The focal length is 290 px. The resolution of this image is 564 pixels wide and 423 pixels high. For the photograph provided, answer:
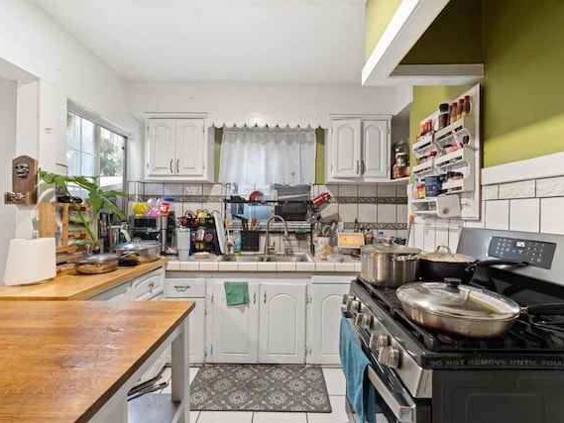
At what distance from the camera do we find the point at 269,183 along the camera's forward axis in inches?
121

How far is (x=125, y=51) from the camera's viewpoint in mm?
2324

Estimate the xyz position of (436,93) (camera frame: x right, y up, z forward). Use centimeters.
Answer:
(104, 80, 197)

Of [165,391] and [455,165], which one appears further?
[165,391]

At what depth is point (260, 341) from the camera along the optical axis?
236 cm

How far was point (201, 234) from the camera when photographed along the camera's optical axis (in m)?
2.88

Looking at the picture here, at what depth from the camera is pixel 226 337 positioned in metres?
2.36

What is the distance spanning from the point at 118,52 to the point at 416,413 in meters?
2.91

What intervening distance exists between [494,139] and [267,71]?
75.2 inches

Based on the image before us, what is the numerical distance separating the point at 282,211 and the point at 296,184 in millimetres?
323

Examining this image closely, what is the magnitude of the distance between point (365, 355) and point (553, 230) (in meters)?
0.85

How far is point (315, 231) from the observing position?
3.01 meters

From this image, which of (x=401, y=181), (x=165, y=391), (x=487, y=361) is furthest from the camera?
(x=401, y=181)

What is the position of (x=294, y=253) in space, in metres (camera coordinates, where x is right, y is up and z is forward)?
(0.13, -0.43, 3.01)

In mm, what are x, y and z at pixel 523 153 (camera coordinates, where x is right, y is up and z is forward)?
(1026, 248, 1238)

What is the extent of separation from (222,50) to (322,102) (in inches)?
42.0

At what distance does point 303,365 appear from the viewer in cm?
237

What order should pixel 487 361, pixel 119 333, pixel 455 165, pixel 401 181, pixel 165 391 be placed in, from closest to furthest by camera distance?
pixel 487 361 < pixel 119 333 < pixel 455 165 < pixel 165 391 < pixel 401 181

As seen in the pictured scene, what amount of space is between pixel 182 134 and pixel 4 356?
241 cm

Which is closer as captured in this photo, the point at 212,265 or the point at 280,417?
the point at 280,417

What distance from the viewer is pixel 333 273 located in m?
2.38

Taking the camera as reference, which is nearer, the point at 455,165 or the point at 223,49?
the point at 455,165

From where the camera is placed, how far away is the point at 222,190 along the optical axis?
3.13 m
